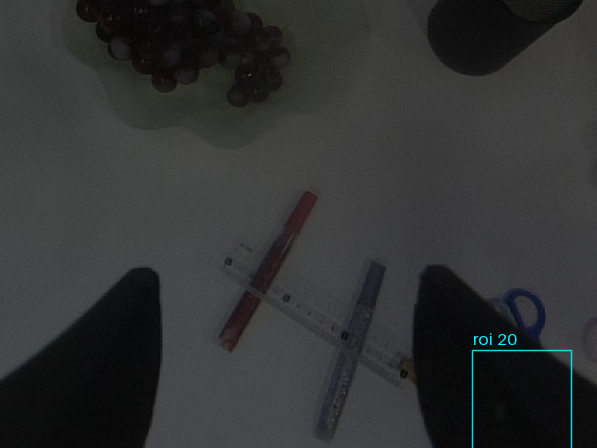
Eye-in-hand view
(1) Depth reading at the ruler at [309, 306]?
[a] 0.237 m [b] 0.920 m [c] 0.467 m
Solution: c
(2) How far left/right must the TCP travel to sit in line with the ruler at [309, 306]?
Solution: 0.019 m right.
